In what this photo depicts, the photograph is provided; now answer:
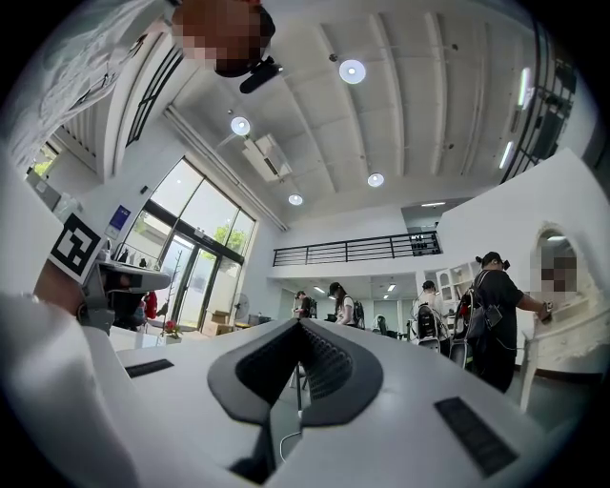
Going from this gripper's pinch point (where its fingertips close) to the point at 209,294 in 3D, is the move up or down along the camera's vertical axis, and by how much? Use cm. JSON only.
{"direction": "down", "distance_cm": 125.7}

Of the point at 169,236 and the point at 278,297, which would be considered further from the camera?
the point at 278,297

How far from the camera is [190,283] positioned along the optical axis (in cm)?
318.0

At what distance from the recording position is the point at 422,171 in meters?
4.029

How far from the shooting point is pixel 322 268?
4606 mm

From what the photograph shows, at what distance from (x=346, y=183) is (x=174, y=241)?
19.381 ft

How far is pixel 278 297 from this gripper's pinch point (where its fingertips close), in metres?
6.284

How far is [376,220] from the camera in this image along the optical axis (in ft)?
14.803

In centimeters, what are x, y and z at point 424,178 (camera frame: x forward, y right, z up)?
(409.9, 464.6, 261.2)

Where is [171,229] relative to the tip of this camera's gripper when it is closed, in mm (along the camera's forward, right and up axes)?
(2700, -3179, 519)

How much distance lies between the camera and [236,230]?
15.714ft

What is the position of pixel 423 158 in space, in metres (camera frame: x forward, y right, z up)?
(3.627, 4.292, 3.133)

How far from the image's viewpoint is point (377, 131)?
3363 mm

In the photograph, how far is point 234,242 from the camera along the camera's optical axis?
468.5cm

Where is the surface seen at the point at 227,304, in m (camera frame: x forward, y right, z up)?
(4.082, -2.318, -1.779)

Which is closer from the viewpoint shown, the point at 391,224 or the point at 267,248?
the point at 391,224

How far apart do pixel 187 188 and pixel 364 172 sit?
221.71 inches

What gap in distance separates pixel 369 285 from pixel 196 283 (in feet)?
17.569

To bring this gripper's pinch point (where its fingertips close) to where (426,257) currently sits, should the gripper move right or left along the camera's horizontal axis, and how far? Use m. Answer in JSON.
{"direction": "right", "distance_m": 3.504}

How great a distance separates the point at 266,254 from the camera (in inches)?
219.52

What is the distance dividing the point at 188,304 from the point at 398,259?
5855 mm

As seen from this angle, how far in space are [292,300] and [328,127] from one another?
7178mm

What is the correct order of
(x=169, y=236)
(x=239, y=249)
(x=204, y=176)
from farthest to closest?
(x=239, y=249) > (x=204, y=176) > (x=169, y=236)

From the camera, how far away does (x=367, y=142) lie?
3.743 m

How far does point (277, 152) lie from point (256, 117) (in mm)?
1353

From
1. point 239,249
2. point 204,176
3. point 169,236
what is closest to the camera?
point 169,236
